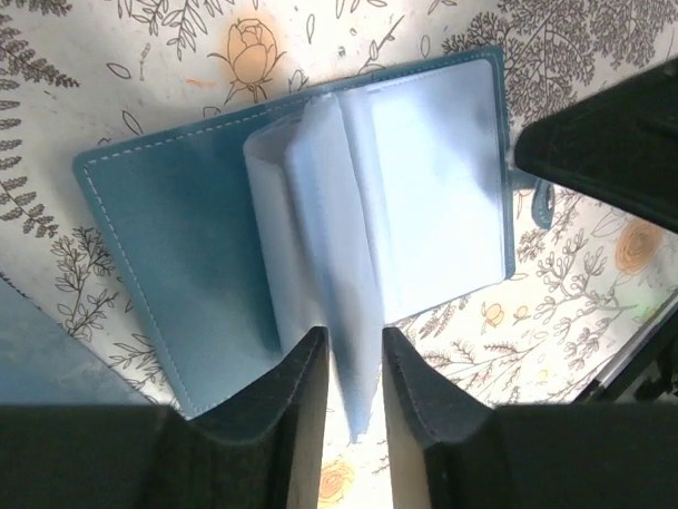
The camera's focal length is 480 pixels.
Input: For the blue card holder at x=163, y=180, the stationary target, which direction must the floral cloth at x=32, y=78 be moved horizontally in the image?
Output: Right.
Input: quick one: in the image, would the floral cloth at x=32, y=78 go down or up to get to the blue card holder at x=163, y=180?
Output: Down.
